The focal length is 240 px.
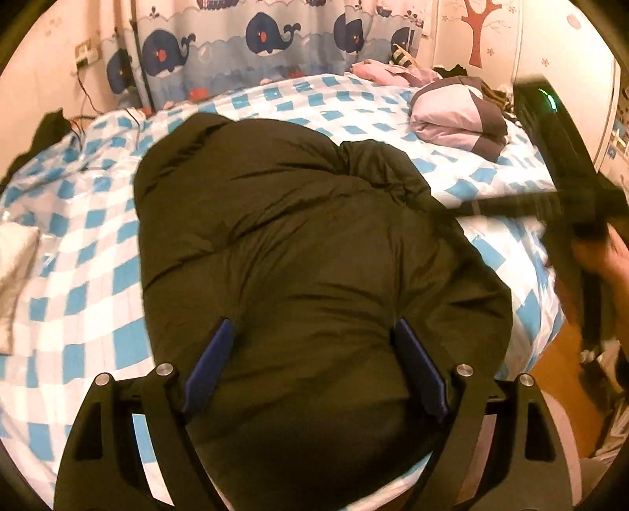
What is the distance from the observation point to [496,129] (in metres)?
0.441

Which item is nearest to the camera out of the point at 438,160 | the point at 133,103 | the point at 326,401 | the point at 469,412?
the point at 469,412

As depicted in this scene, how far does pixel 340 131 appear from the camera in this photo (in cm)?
55.3

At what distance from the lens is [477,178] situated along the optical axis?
0.389m

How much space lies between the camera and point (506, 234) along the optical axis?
28.0 cm

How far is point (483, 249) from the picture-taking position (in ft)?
0.885

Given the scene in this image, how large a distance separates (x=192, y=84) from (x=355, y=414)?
1.142m

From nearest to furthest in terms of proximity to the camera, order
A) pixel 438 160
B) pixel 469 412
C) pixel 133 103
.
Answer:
pixel 469 412, pixel 438 160, pixel 133 103

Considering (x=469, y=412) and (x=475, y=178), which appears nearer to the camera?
(x=469, y=412)

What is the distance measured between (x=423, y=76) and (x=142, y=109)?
1.263 meters

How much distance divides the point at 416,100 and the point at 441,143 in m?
0.272

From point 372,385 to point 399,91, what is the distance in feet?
3.529

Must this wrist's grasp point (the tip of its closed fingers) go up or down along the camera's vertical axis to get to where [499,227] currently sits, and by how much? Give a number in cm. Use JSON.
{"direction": "up", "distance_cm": 8.0}

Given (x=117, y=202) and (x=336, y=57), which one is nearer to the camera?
(x=117, y=202)

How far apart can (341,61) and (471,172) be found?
85.0 centimetres

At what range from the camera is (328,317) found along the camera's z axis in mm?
120

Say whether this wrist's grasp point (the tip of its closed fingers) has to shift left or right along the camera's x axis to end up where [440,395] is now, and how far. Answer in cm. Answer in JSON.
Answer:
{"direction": "right", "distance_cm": 4.3}

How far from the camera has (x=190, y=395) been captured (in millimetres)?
63

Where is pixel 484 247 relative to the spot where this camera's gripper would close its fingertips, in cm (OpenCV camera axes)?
(23.7, -4.7, 14.1)

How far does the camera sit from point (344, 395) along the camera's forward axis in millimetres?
92

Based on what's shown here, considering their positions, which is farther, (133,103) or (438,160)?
(133,103)

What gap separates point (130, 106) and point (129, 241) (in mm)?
832

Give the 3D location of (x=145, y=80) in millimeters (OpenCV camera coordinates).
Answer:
(-663, -697, 593)

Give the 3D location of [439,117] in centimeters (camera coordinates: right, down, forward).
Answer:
(33.2, -36.2, 49.4)

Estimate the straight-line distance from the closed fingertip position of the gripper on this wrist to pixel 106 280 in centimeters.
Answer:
35.5

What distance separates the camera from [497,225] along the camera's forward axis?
0.964 ft

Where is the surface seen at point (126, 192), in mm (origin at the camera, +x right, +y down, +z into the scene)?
(-438, -151, 433)
